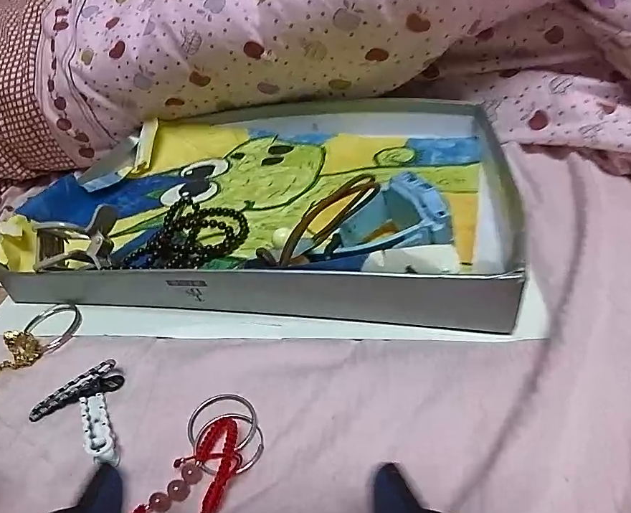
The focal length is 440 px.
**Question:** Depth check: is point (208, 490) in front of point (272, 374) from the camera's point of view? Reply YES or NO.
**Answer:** YES

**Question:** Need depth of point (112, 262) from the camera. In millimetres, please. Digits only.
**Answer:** 293

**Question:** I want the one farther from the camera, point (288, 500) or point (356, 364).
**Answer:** point (356, 364)

